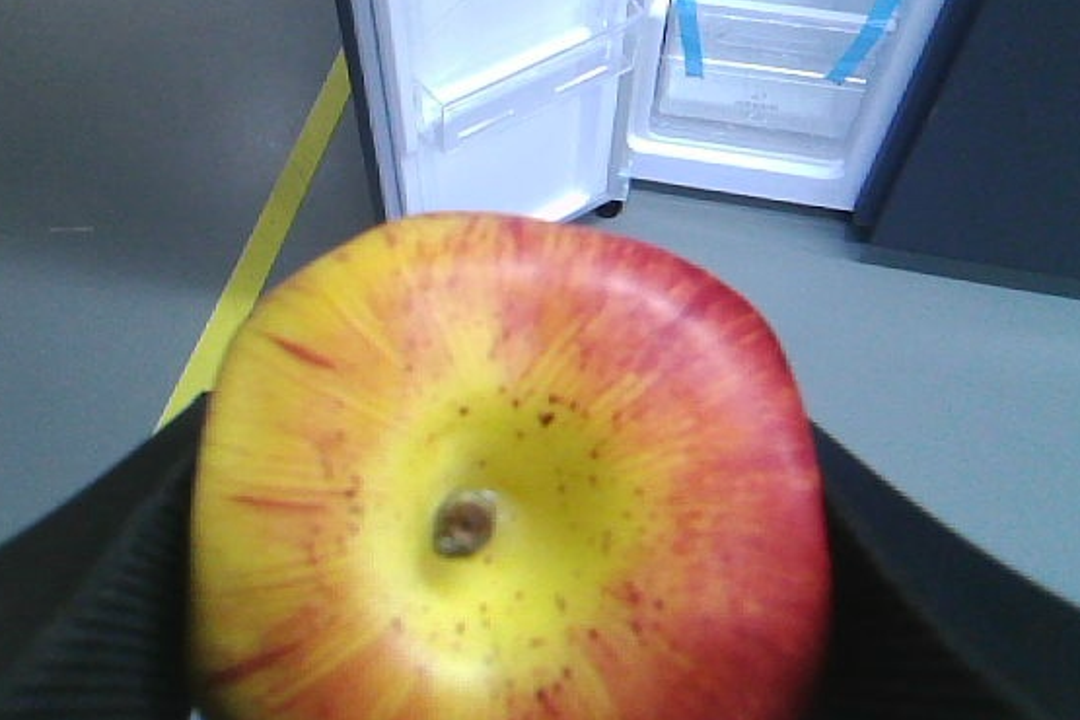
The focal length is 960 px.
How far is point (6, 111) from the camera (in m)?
1.698
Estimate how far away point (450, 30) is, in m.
1.017
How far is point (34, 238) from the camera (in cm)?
152.0
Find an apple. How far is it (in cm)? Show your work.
Pixel: (508, 485)
Endpoints: (199, 468), (816, 468)
Apparent size = 816 - 199 = 617 px
Actual size ≈ 5.9 cm
Depth = focal length × actual size / apparent size = 960 × 5.9 / 617 = 9.2 cm
